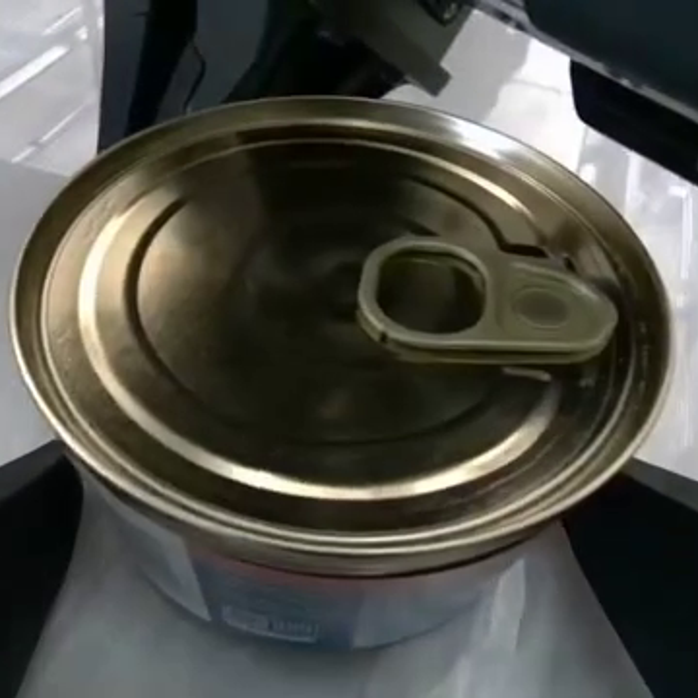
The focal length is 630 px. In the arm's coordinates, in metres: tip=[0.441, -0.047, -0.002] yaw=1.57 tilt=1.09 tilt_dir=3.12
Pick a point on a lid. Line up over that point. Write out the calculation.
Lid: pixel (295, 429)
Spot straight below the gripper: (323, 465)
Offset right in the picture ≈ -0.008 m
Offset up in the picture ≈ -0.016 m (measured in the arm's xy plane; from this camera angle, the point appears above the landing spot)
Picture right, in the arm's axes = (cos(yaw), sin(yaw)) = (cos(1.57), sin(1.57)) = (0.001, 1.000)
Picture up, in the arm's axes = (-sin(yaw), cos(yaw)) = (-1.000, 0.001)
Move = offset right · picture right + offset up · picture up = -0.008 · (0.001, 1.000) + (-0.016) · (-1.000, 0.001) = (0.016, -0.008) m
New position = tip + move = (0.441, -0.047) + (0.016, -0.008) = (0.457, -0.055) m
Length of the move = √(0.016² + (-0.008)²) = 0.018 m
Already lined up (within 0.02 m)? 0.018 < 0.02, so yes
